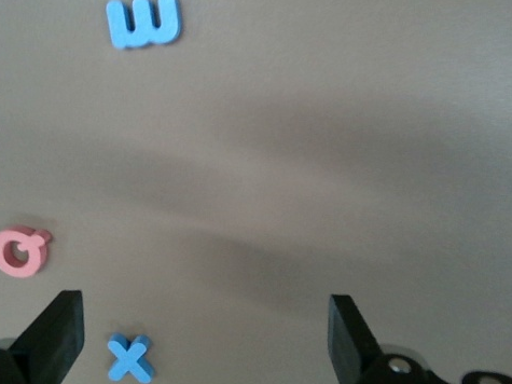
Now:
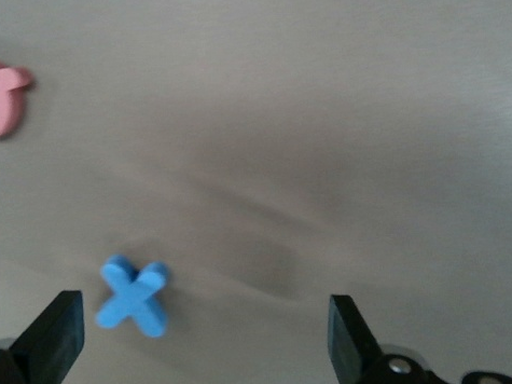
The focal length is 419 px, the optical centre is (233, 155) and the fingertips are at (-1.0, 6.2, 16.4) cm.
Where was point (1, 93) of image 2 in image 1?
[34, 248]
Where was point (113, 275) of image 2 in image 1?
[115, 346]
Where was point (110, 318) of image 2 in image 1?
[116, 374]
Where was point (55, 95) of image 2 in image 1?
[66, 242]
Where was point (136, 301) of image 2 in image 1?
[131, 361]
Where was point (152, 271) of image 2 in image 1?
[140, 341]
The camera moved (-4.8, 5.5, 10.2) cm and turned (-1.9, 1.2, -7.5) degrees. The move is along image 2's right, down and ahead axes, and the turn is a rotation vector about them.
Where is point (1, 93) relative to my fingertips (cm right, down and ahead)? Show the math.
Match in image 1: (34, 248)
Lens distortion: small
Corrected for the turn = (34, 248) rotated by (1.9, -1.2, 7.5) degrees = (15, 207)
Shift in y = 207 - 93 = 114 px
Pixels from centre = 207 - 155 = 52 px
Depth = (focal length * move down - pixels from centre * move ahead) / shift = (419 * 5.5 - 52 * 10.2) / 114 = (2304.5 - 530.4) / 114 = 1774.1 / 114 = 15.6 cm
Right of the camera = (x - centre x) * depth / focal length = (1 - 233) * 15.6 / 419 = -8.6 cm
Down from the camera = (y - centre y) * depth / focal length = (93 - 155) * 15.6 / 419 = -2.3 cm
Offset = (right, down, depth) - fingertips = (-8.6, -2.3, 15.6) - (-1.0, 6.2, 16.4) = (-7.6, -8.5, -0.8) cm
Is that point where the fingertips would close? no
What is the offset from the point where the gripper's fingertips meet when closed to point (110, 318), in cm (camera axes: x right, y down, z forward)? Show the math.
Match in image 1: (116, 374)
Lens distortion: small
Corrected for the turn = (116, 374) rotated by (1.9, -1.2, 7.5) degrees = (82, 341)
Shift in x = 82 - 110 = -28 px
Pixels from centre = 82 - 233 = -151 px
Depth = (focal length * move right - pixels from centre * move ahead) / shift = (419 * (-4.8) - (-151) * 10.2) / (-28) = (-2011.2 - (-1540.2)) / (-28) = -471 / (-28) = 16.8 cm
Right of the camera = (x - centre x) * depth / focal length = (110 - 233) * 16.8 / 419 = -4.9 cm
Down from the camera = (y - centre y) * depth / focal length = (318 - 155) * 16.8 / 419 = 6.5 cm
Offset = (right, down, depth) - fingertips = (-4.9, 6.5, 16.8) - (-1.0, 6.2, 16.4) = (-3.9, 0.3, 0.4) cm
Is that point where the fingertips would close? maybe
